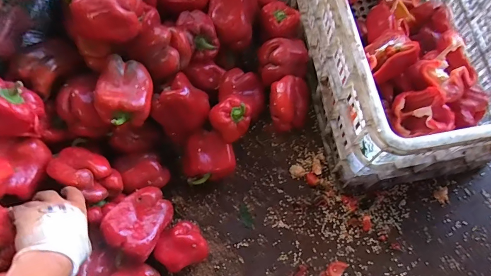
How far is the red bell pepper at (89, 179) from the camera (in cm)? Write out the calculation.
Endpoints: (57, 153), (118, 195)
Real size ≈ 13.4 cm
Size in the image = √((118 - 57)² + (195 - 153)²) = 74 px
Focal length ≈ 320 px
Depth = focal length × real size / size in the image = 320 × 13.4 / 74 = 57.9 cm
